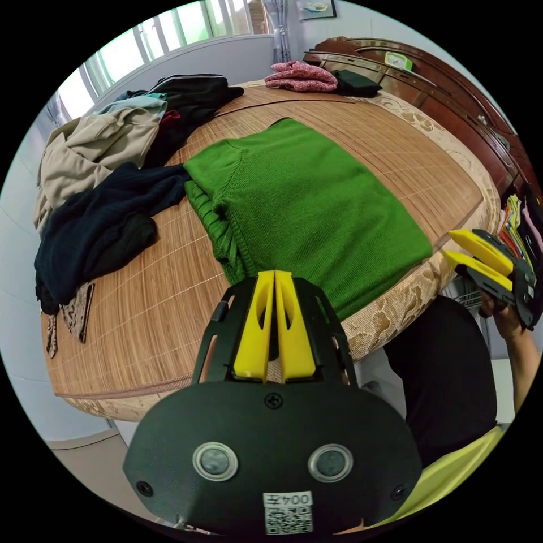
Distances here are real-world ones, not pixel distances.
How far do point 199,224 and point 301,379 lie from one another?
0.33 metres

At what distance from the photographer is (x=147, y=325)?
0.777ft

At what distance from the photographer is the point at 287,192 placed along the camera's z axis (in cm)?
23.1

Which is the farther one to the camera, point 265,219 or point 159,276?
point 159,276

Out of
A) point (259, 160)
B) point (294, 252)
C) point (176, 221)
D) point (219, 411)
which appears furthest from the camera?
point (176, 221)

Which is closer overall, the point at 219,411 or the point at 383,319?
the point at 219,411

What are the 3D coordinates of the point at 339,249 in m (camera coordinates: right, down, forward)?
(0.094, -0.039, 0.214)

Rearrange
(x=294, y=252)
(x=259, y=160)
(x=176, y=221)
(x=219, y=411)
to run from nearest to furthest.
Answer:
1. (x=219, y=411)
2. (x=294, y=252)
3. (x=259, y=160)
4. (x=176, y=221)

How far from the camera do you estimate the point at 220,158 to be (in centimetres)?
28.7

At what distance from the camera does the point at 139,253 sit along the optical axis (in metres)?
0.29

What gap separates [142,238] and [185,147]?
43.9 cm

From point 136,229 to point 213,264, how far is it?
0.22 metres

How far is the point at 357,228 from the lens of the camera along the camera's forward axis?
221 millimetres

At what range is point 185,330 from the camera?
0.23 m

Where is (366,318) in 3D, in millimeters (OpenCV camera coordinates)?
(144, 62, 217)

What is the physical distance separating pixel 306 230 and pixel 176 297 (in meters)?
0.24

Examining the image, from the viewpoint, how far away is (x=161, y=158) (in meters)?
0.39

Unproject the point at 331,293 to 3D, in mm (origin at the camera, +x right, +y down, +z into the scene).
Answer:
(77, 21, 202)

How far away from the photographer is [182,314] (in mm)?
240

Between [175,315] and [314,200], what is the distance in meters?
0.30

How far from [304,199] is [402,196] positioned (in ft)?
0.94

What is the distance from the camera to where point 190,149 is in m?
0.42

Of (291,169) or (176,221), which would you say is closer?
(291,169)
